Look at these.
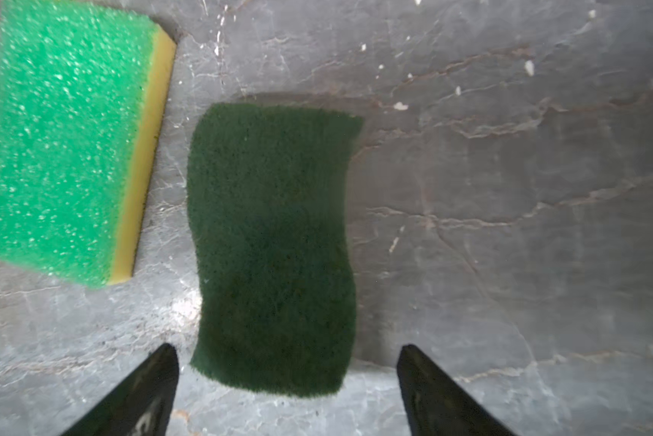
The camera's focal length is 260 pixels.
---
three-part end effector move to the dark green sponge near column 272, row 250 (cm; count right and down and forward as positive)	(-0.6, -2.7, 2.5)
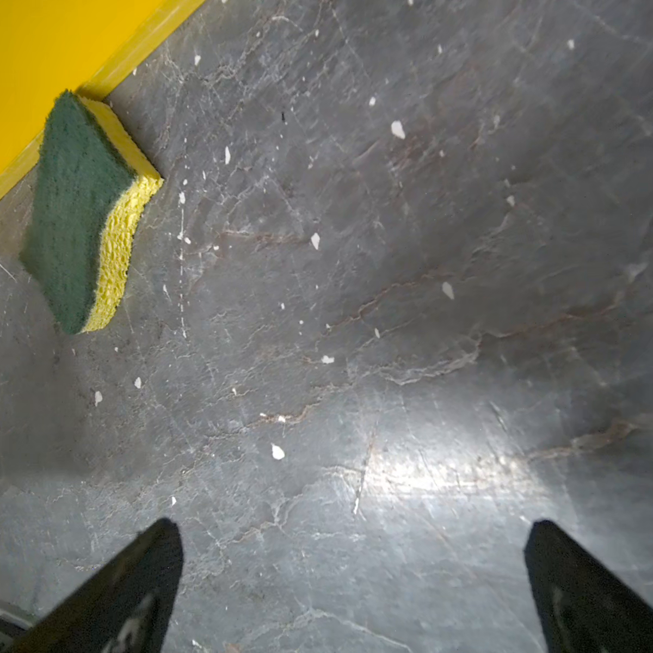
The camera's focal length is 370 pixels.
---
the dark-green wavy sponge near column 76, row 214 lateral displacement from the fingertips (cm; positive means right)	-14.7
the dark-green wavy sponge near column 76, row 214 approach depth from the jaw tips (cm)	14.1
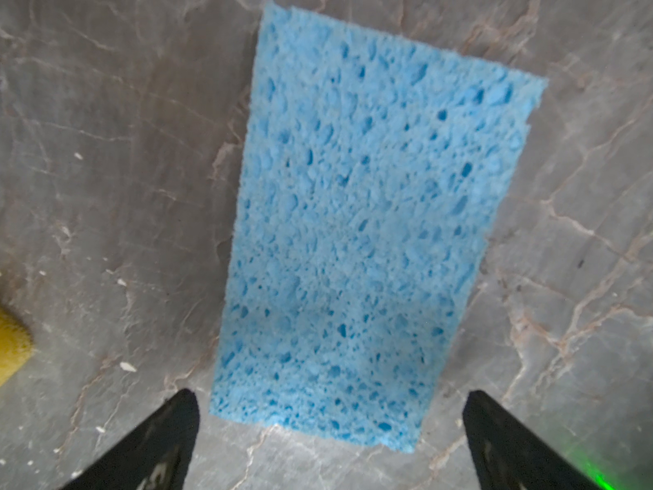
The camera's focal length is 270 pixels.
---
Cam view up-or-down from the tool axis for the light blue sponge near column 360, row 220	up
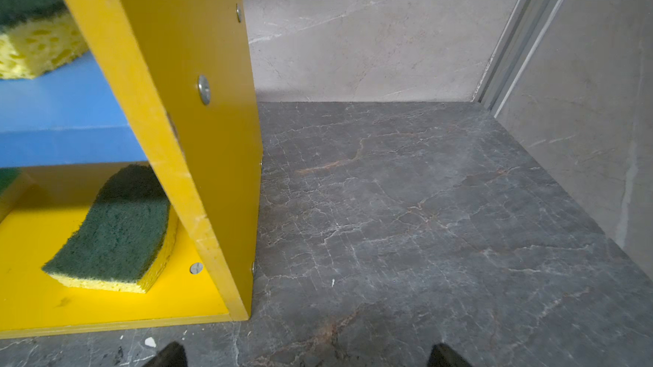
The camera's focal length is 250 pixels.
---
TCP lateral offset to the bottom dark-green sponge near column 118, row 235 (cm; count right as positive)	-13.9
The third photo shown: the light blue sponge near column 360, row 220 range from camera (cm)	8.4
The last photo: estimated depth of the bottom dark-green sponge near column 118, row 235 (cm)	18.6
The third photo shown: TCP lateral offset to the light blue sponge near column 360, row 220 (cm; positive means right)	0.9
